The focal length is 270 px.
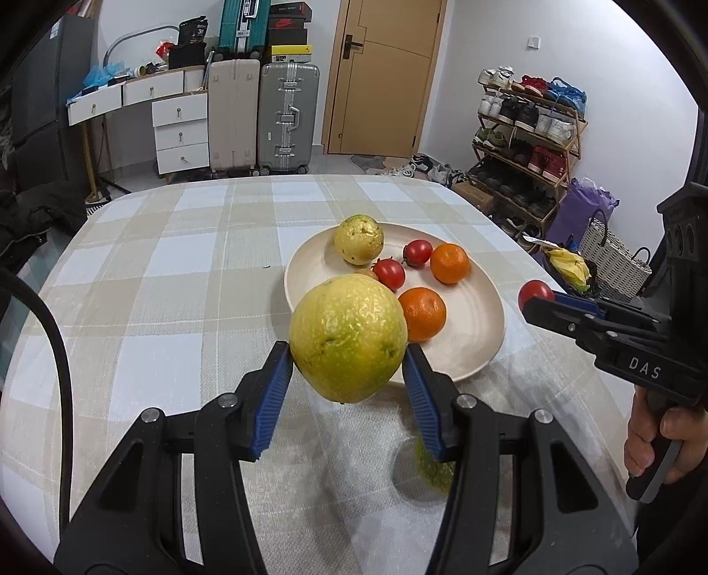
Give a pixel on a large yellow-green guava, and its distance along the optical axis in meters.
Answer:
[348,337], 0.097 meters

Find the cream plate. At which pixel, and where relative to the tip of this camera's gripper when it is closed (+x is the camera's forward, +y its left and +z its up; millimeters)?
[484, 340], offset (78, -119, -20)

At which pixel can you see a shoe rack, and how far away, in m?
(526,146), 1.195 m

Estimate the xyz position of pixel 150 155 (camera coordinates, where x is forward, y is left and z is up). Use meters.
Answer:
(1.496, 1.475, 0.915)

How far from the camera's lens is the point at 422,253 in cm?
27.4

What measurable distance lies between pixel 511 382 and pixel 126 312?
0.346 meters

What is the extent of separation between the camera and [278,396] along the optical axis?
0.092 m

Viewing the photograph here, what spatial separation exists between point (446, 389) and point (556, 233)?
4.760 ft

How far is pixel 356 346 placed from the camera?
0.097 meters

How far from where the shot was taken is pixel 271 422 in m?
0.080

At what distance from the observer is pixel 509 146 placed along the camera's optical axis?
1.283 metres

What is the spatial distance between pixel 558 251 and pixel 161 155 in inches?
78.65

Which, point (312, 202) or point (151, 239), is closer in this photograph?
point (151, 239)

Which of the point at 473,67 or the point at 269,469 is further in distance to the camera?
the point at 473,67

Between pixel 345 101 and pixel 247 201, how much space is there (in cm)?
200.5

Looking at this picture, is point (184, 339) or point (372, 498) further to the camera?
point (184, 339)

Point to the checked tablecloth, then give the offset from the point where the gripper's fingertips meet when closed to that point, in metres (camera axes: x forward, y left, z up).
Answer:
(155, 288), offset (0.084, 0.184, 0.024)

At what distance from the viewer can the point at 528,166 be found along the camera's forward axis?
116.6cm

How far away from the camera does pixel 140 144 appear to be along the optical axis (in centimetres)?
140.1

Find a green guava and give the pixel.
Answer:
[431, 464]

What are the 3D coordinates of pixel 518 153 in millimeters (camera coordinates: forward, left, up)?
(1222, -991, 713)

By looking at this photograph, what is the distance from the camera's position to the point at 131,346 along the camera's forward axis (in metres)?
0.163
